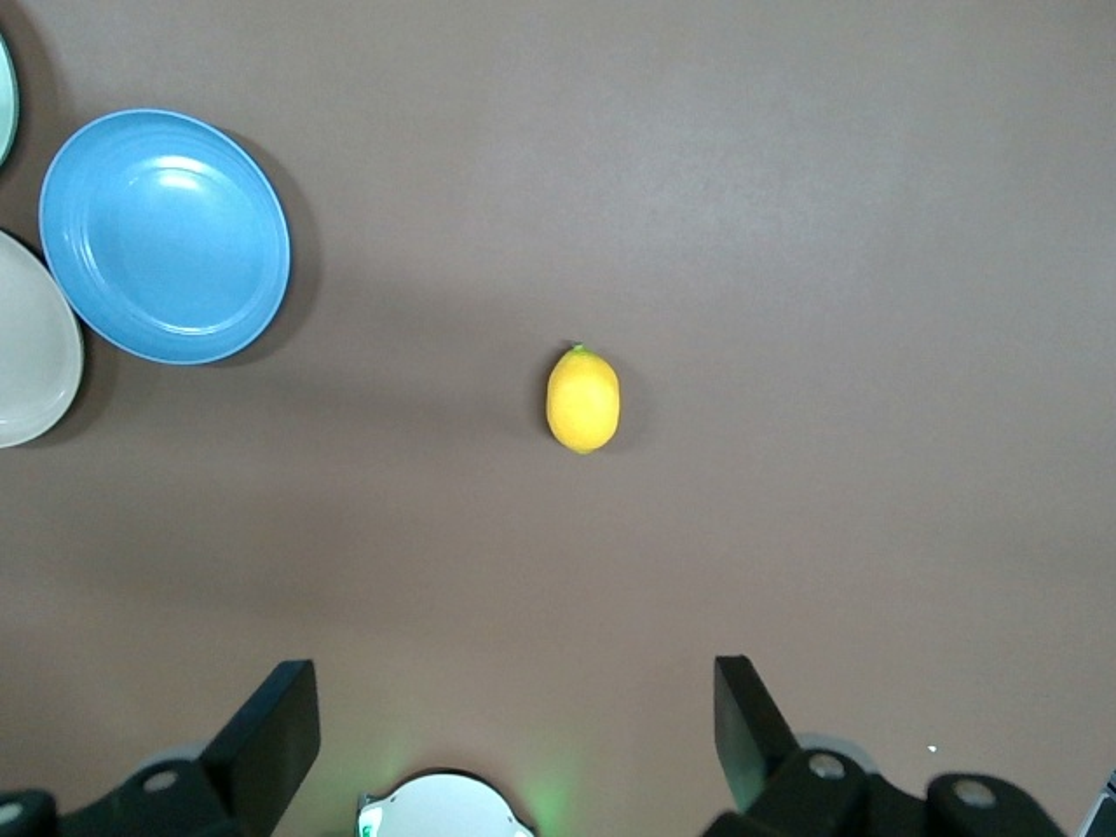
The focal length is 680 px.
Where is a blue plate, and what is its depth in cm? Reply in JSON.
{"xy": [166, 238], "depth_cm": 55.1}
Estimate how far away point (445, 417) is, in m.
0.598
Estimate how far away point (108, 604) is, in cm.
65.4
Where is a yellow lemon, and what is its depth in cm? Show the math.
Pixel: (585, 400)
Edge pixels: (579, 452), (588, 349)
Span in the image = sqrt((588 - 579)^2 + (452 - 349)^2) = 103 px
Real span ≈ 8.3 cm
Depth = focal length * real span / span in the image = 680 * 8.3 / 103 = 54.8 cm
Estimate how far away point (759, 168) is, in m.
0.537
